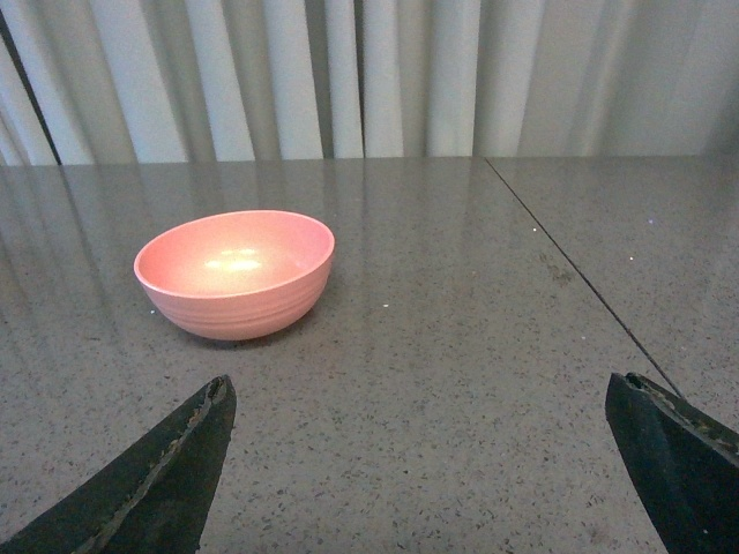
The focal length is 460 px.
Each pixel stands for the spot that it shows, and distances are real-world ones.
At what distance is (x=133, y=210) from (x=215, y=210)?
103mm

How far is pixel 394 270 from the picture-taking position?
412 mm

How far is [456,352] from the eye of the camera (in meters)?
0.311

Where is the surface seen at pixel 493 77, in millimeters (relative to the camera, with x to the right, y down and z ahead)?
(188, -312, 695)

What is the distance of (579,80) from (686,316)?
19.75 inches

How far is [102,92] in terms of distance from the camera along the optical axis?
698mm

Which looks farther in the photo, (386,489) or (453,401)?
(453,401)

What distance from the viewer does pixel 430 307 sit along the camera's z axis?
360 mm

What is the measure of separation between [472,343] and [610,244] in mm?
228

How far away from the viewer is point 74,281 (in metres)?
0.410

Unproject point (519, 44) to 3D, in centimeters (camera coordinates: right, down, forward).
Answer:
(21.6, -34.6, 66.2)

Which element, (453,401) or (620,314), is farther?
(620,314)

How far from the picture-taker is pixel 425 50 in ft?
2.233

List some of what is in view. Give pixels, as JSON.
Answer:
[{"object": "bowl", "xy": [238, 284]}]

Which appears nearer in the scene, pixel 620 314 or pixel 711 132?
pixel 620 314

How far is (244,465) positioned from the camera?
0.235 m

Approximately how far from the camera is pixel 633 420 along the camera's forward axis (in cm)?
9.1

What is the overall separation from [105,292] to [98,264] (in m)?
0.061
